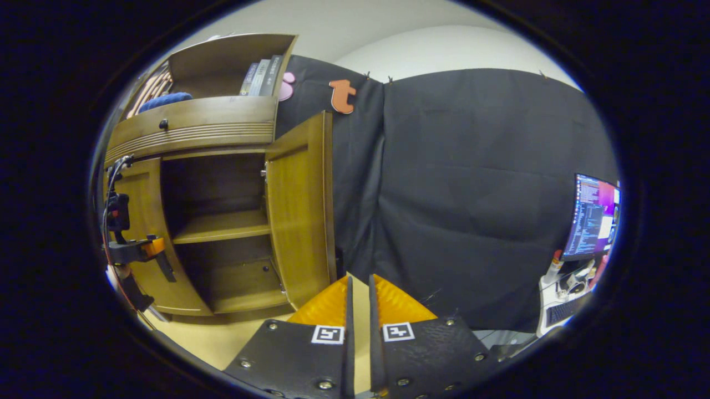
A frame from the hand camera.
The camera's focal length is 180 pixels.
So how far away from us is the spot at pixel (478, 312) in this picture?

23.9 in

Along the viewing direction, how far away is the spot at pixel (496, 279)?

22.5 in

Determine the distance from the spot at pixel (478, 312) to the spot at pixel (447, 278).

13.1 in

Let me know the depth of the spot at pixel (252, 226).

16.1 in

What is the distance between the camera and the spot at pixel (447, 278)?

30.6 in

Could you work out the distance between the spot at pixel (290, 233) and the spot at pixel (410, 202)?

31.4 in

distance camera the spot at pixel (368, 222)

44.0 in

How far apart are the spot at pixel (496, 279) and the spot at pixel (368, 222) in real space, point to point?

33.5 in

